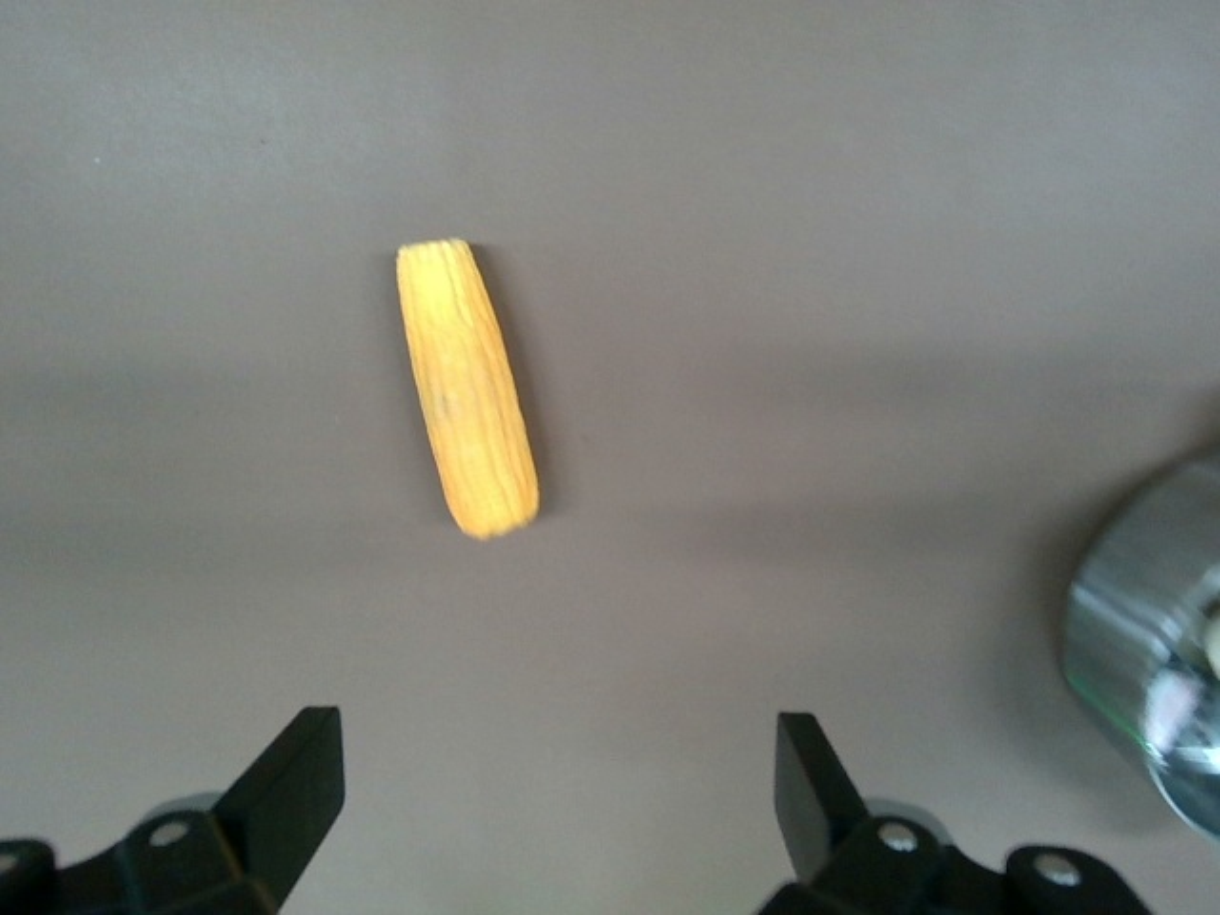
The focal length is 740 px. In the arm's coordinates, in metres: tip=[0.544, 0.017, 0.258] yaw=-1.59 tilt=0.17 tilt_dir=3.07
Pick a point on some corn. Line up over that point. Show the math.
Corn: at (460, 361)
Going straight down, the gripper lands at: (594, 436)
Offset right in the image ≈ -0.064 m
Offset up in the image ≈ 0.050 m
Image right, in the arm's axes = (cos(yaw), sin(yaw)) = (cos(-1.59), sin(-1.59)) = (-0.019, -1.000)
Image up, in the arm's axes = (-sin(yaw), cos(yaw)) = (1.000, -0.019)
Move = offset right × image right + offset up × image up = -0.064 × (-0.019, -1.000) + 0.050 × (1.000, -0.019) = (0.051, 0.063) m
New position = tip + move = (0.544, 0.017) + (0.051, 0.063) = (0.595, 0.080) m
Length of the move = √(0.051² + 0.063²) = 0.081 m
Lined up already (within 0.02 m)? 0.081 ≥ 0.02, so no
